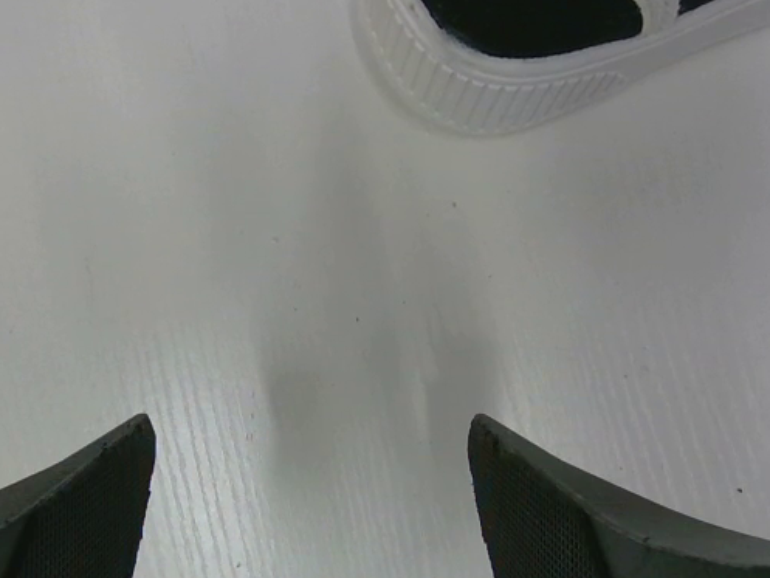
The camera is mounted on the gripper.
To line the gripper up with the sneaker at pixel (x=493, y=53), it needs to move 4.6 cm right.
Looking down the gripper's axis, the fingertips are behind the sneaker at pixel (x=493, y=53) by 6.9 cm.
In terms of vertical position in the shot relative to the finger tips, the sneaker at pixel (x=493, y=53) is further up.
